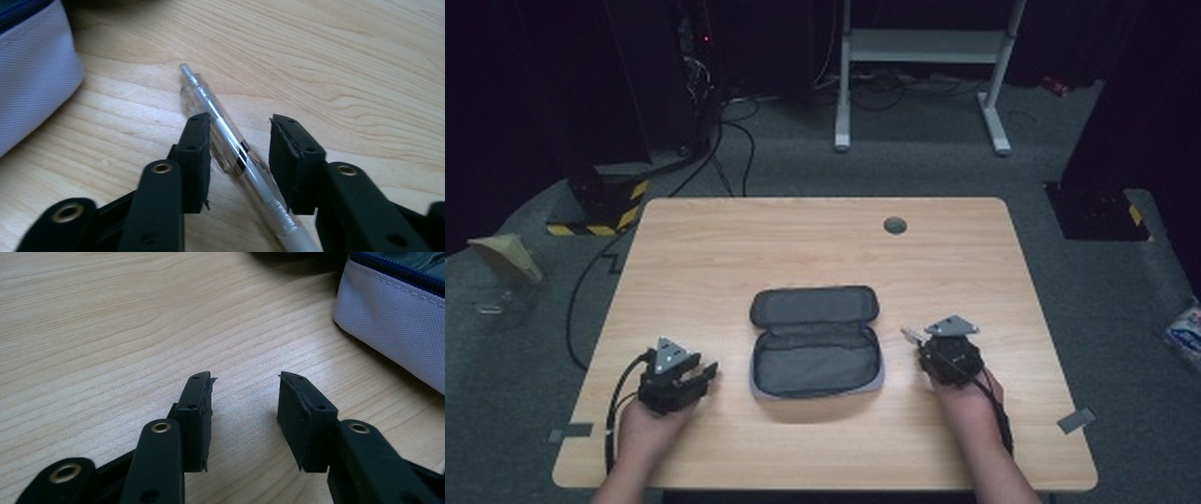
pixel (303, 58) camera range (metres) ... 0.149
distance camera to pixel (166, 169) (metres) ... 0.068
viewer distance to pixel (65, 97) (metres) ... 0.103
lens-to-pixel (55, 76) distance (metres) ... 0.096
pixel (195, 35) camera distance (metres) ... 0.143
